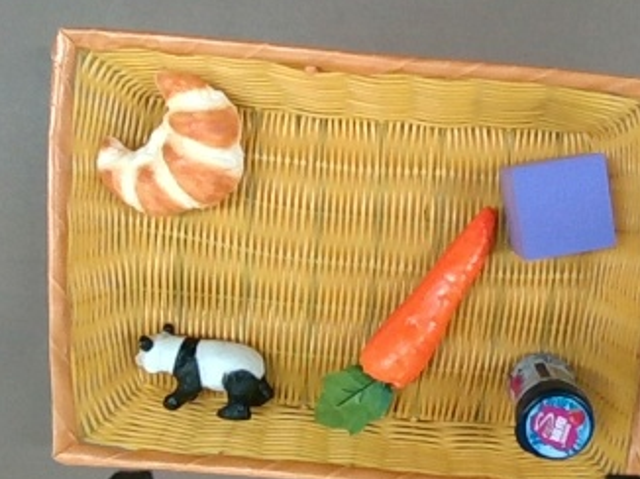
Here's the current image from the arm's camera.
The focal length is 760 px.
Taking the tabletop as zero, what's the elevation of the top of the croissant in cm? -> 5.4 centimetres
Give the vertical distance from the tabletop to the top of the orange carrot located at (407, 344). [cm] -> 4.2 centimetres
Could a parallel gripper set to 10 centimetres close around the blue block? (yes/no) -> yes
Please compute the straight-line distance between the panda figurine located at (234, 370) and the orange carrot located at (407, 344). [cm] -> 12.1 centimetres
